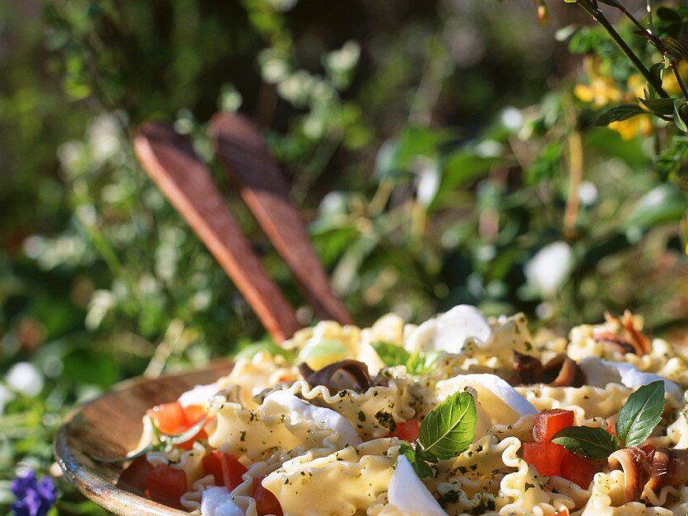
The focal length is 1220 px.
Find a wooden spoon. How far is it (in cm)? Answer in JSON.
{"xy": [211, 222], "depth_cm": 63.1}
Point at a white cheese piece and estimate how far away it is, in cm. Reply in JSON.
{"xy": [624, 376], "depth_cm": 46.4}
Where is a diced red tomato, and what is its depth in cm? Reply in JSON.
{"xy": [178, 420], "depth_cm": 49.2}
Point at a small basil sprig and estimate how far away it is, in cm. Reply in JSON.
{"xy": [626, 425], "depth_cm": 41.6}
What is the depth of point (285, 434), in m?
0.44
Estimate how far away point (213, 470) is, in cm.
45.3
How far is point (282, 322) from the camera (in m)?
0.63
